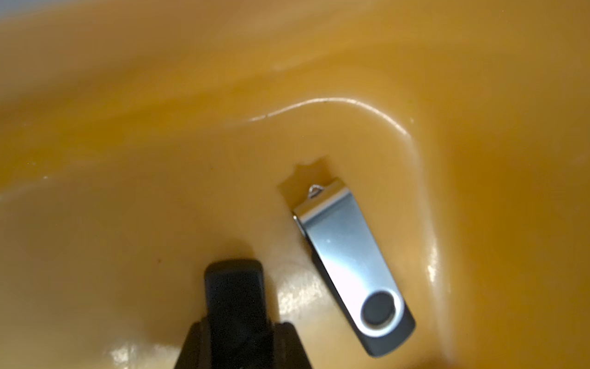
Query: Straight-line distance, the spot at pixel (47, 320) to the spot at pixel (197, 113) in centimeters? Use a full sentence.
Result: A straight line from the spot at pixel (47, 320) to the spot at pixel (197, 113) would be 7.0 cm long.
Query: Tell me the distance from the viewpoint to the spot at pixel (47, 320). [centimeters] Use a full sentence.
Result: From the look of it, the spot at pixel (47, 320) is 8.2 cm from the camera.
Query: How far is the spot at pixel (459, 310) from where the picture was taken in centimeters? Use a full sentence.
Result: The image puts the spot at pixel (459, 310) at a depth of 12.0 cm.
Query: How far into the scene is the spot at pixel (197, 113), counting from the camera in centimeters? Use a full sentence.
Result: The spot at pixel (197, 113) lies at roughly 8.1 cm from the camera.
Query: Which one is closer to the lens, the spot at pixel (459, 277) or the spot at pixel (78, 285), in this image? Use a full sentence.
Result: Weighing the spot at pixel (459, 277) against the spot at pixel (78, 285) for camera distance, the nearer is the spot at pixel (78, 285).
Query: The spot at pixel (369, 175) is how far from the spot at pixel (459, 277) in centimeters? Use a full sentence.
Result: Measured in 3D, the distance from the spot at pixel (459, 277) to the spot at pixel (369, 175) is 4.7 cm.
Query: How far away from the viewer does the spot at pixel (369, 175) sit in centimeters? Use a full sentence.
Result: The distance from the camera to the spot at pixel (369, 175) is 10.0 cm.
Query: Looking at this photo, what's the depth of the spot at pixel (264, 298) in centimeters? Use a full sentence.
Result: The distance from the camera to the spot at pixel (264, 298) is 9.1 cm.
